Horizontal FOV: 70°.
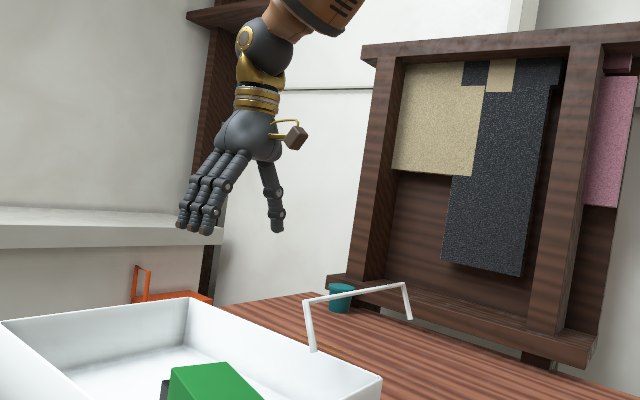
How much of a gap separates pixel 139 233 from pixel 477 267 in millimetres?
1292

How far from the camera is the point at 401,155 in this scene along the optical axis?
153.9cm

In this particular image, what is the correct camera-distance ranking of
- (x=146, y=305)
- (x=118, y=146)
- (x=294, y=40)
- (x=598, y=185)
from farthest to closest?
(x=118, y=146), (x=598, y=185), (x=146, y=305), (x=294, y=40)

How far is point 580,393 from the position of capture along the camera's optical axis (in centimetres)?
104.0

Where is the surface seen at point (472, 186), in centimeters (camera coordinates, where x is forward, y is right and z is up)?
(138.8, 46.7, 4.1)

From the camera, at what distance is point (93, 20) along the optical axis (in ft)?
6.664

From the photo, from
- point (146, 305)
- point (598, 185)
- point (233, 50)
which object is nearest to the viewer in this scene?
point (146, 305)

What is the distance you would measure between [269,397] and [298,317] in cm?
52.1

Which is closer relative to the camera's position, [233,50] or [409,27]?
[409,27]

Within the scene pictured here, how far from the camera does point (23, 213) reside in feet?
5.686

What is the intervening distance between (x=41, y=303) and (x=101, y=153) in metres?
0.778

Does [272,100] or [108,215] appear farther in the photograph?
[108,215]

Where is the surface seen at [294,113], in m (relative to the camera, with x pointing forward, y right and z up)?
(2.101, -0.118, 0.401)

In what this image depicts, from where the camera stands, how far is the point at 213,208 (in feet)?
1.744

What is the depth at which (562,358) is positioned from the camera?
111.0 cm

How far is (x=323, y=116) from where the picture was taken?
6.560 ft

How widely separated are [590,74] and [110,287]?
71.31 inches

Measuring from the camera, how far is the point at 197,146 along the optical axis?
247.7 cm

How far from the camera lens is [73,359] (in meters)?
0.786

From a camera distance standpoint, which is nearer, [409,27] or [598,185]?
[598,185]

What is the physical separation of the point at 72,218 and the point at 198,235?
51.4 centimetres

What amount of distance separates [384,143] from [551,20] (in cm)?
88.2

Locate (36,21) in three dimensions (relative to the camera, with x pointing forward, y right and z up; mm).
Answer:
(1855, -1160, 731)
